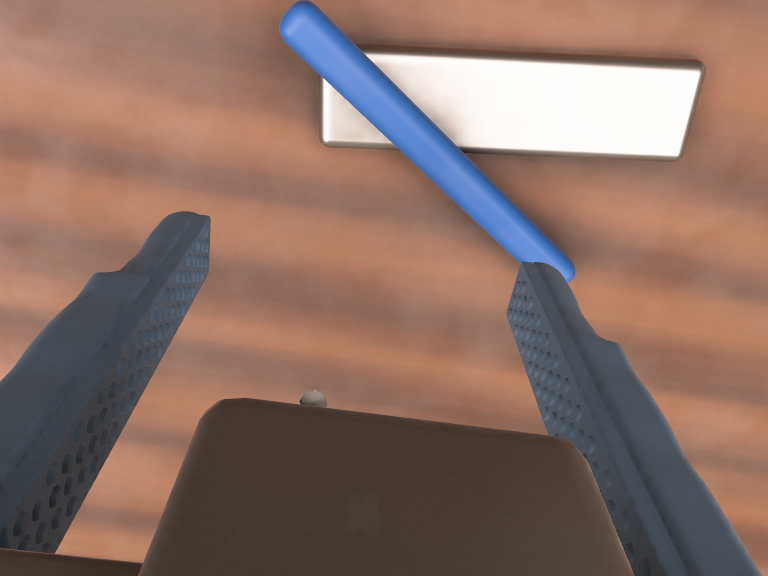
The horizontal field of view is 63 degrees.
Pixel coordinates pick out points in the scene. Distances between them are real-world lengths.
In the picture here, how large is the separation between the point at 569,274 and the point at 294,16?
13.3cm

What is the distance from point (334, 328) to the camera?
0.264 meters

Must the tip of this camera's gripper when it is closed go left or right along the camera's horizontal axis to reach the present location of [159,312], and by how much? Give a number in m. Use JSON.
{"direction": "left", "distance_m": 0.039}

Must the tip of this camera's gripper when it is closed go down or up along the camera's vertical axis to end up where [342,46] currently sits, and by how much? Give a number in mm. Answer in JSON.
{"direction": "up", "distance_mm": 67}

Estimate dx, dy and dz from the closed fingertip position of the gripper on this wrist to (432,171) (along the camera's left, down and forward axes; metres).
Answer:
(-0.022, -0.034, 0.044)

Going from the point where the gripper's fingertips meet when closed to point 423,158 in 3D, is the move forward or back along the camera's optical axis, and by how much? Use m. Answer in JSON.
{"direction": "forward", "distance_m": 0.041}

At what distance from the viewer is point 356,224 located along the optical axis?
242 millimetres

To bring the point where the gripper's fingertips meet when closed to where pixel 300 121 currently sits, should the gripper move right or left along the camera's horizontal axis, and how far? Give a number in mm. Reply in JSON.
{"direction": "left", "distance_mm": 24}

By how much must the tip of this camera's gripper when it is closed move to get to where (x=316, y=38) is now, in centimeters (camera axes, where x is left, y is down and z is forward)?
(1.5, -6.8, 1.9)

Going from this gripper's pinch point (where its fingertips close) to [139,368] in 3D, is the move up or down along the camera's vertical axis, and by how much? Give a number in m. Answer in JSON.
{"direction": "down", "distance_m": 0.021}

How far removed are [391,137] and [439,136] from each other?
1.6 cm

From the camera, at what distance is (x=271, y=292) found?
25.6 centimetres

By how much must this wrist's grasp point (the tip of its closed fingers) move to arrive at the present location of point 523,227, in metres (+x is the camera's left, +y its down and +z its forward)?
(-0.055, -0.016, 0.058)

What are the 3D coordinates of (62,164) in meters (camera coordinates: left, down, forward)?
(0.117, -0.045, 0.231)

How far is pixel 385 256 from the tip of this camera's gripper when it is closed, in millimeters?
81

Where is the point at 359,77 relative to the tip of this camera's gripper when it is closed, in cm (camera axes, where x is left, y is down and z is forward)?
(0.2, -5.9, 2.6)

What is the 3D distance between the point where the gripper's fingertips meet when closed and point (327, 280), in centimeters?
8.7

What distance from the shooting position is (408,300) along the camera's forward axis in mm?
258

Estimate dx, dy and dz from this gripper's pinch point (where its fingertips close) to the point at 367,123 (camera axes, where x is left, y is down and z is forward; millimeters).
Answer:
(0, -51, 48)
